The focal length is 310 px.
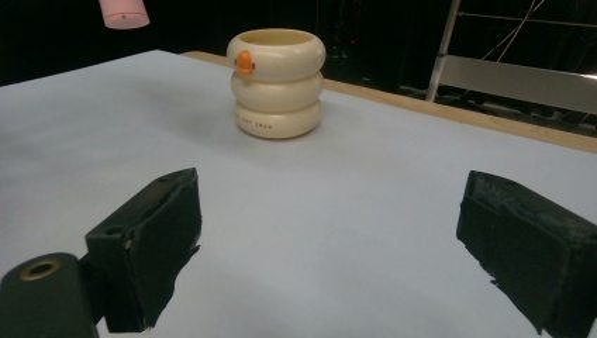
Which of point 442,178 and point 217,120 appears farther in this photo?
point 217,120

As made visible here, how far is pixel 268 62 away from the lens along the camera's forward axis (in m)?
0.286

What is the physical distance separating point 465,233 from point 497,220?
1.4 centimetres

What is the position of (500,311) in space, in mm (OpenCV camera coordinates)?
(118, 84, 177)

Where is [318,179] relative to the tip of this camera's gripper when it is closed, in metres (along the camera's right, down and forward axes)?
(0.010, 0.004, 0.169)

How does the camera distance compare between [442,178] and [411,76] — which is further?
[411,76]

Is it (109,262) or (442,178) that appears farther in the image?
(442,178)

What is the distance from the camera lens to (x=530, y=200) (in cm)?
7.2

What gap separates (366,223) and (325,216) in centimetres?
3.2

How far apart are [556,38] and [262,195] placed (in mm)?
1929

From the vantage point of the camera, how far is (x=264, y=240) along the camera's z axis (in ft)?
0.728

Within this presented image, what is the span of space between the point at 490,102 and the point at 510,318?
211.3 cm

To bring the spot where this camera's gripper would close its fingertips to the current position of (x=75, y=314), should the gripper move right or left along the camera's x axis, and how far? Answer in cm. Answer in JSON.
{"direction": "left", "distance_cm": 4.4}

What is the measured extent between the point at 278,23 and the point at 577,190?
1.714 m

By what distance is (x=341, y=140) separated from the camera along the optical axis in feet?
1.121

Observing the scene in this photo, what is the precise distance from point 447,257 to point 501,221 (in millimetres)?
151

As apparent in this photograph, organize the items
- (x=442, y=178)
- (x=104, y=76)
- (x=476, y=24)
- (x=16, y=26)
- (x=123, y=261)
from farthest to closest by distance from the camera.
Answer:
(x=476, y=24) → (x=16, y=26) → (x=104, y=76) → (x=442, y=178) → (x=123, y=261)

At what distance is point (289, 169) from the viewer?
11.55 inches

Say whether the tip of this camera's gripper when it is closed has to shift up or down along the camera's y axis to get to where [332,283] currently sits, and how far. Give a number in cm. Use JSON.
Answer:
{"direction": "down", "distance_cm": 6.6}

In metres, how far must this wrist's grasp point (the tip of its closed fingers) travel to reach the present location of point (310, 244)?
0.117

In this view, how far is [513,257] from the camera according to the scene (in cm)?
7.3

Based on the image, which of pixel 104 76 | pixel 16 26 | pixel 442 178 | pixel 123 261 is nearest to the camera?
pixel 123 261

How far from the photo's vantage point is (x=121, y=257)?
60mm

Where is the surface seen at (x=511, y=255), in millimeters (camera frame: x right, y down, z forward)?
(51, 21, 73)

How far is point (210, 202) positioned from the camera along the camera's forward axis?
254mm

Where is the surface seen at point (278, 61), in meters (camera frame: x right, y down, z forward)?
(-0.019, -0.100, 0.286)

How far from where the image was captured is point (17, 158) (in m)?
0.303
